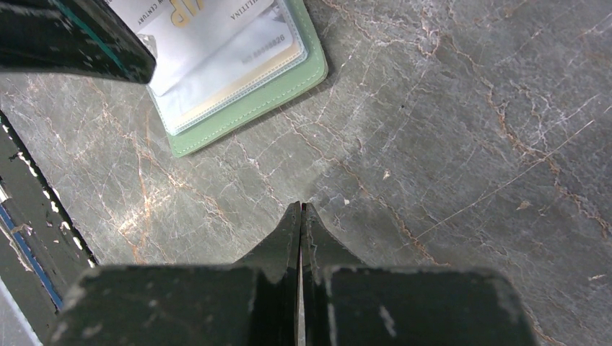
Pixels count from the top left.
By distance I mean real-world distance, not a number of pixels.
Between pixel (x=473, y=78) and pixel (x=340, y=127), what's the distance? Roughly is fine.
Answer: approximately 60 millimetres
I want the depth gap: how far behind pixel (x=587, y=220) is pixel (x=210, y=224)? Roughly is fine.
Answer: approximately 67 millimetres
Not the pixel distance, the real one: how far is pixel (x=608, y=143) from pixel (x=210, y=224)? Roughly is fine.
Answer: approximately 192 millimetres
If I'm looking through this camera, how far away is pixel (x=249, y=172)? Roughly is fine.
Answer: approximately 174 millimetres
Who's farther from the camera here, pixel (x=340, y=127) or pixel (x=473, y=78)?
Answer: pixel (x=340, y=127)
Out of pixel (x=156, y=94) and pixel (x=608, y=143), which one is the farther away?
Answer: pixel (x=156, y=94)
